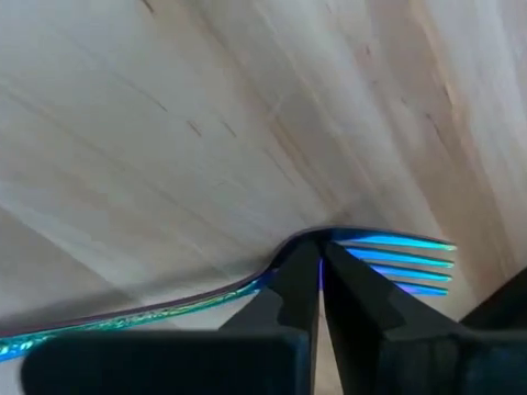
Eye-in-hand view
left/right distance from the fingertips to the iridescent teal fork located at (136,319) 5.3 centimetres to the left
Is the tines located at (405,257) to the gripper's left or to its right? Right
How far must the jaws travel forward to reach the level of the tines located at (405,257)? Roughly 1.7 centimetres
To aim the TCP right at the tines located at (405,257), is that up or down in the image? Down
